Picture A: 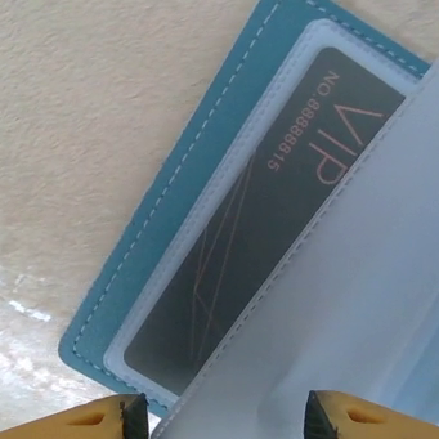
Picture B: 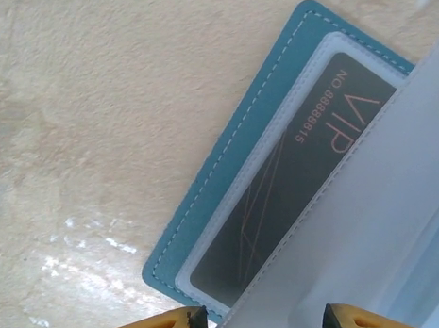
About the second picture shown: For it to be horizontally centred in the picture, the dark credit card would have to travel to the left.
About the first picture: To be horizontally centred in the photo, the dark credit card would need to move left.
